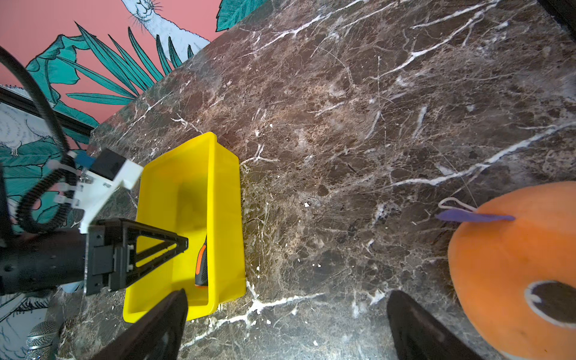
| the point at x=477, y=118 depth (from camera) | 0.228 metres |
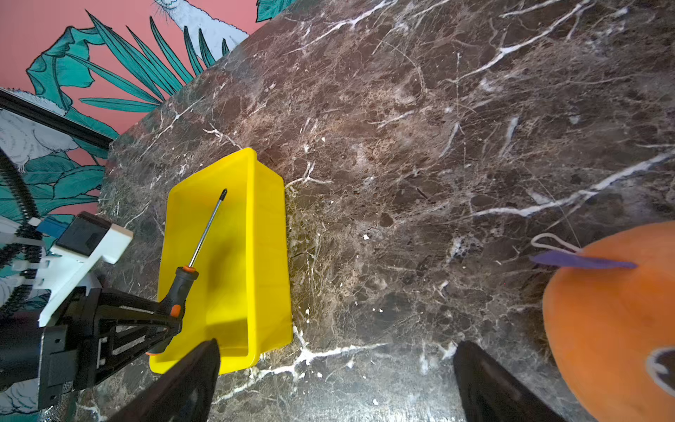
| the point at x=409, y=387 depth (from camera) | 0.228 metres |
